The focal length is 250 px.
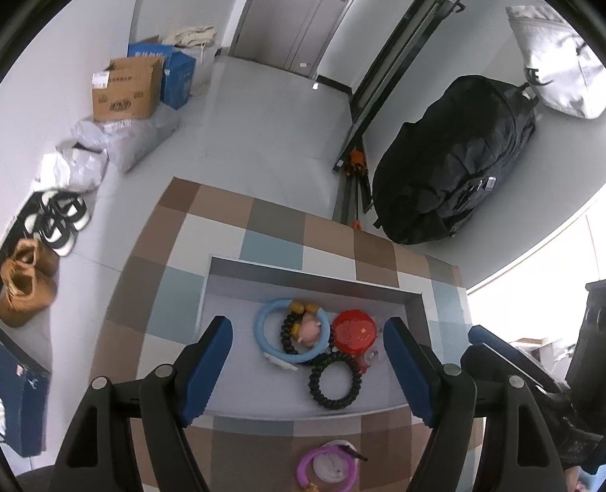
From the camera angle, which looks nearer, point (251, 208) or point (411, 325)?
point (411, 325)

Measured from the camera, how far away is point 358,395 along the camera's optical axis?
186 millimetres

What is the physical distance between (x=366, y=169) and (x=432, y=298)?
924 mm

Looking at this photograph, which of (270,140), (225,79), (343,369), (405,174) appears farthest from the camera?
(225,79)

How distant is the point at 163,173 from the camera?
2.490ft

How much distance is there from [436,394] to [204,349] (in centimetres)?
8.3

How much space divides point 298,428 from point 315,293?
0.11 meters

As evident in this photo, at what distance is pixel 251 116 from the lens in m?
1.15

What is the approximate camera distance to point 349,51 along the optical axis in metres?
1.64

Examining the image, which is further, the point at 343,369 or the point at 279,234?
the point at 279,234

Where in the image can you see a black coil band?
(335, 380)

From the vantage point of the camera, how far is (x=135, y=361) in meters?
0.14

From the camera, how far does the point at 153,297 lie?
17.0cm

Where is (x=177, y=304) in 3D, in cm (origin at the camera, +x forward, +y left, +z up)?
(17.6, 10.1, -4.6)

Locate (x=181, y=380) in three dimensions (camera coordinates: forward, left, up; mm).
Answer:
(64, 40, -43)

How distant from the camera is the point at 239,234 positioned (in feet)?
0.78

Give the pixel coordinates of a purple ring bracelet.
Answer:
(305, 471)

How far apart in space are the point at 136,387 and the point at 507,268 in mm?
531

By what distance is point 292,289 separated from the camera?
0.609 ft

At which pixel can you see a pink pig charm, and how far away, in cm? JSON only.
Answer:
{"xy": [309, 328], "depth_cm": 18.6}

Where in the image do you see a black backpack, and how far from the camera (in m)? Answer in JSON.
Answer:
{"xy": [454, 159], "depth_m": 0.364}

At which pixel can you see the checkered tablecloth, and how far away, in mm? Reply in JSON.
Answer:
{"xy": [227, 223], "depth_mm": 239}

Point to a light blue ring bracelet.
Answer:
[263,312]
